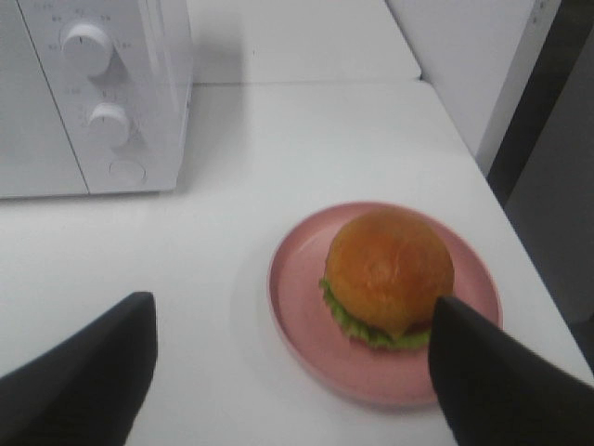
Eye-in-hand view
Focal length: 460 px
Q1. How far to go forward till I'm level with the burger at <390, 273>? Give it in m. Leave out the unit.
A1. 0.184

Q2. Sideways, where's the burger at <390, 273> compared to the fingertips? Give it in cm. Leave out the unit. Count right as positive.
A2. +6.9

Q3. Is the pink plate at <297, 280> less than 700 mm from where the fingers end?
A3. Yes.

